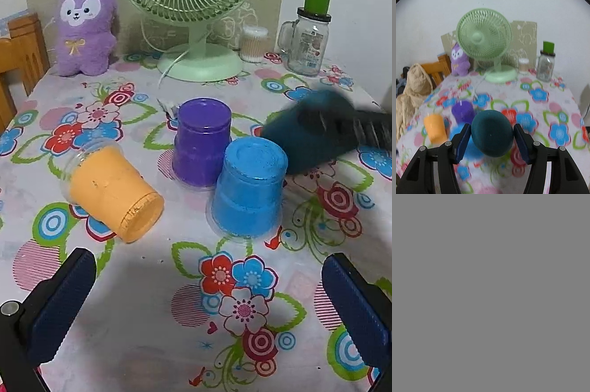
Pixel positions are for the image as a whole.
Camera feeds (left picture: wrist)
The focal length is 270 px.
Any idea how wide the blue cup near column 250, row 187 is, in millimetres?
Around 56 mm.
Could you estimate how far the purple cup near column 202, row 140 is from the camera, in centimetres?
Around 25.5 cm.
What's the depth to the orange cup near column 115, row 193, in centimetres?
Around 22.2 cm.
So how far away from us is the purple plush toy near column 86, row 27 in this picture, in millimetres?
Around 438 mm.
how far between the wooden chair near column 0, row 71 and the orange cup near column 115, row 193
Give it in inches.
Around 22.6 in.
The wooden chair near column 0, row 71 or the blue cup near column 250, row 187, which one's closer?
The blue cup.
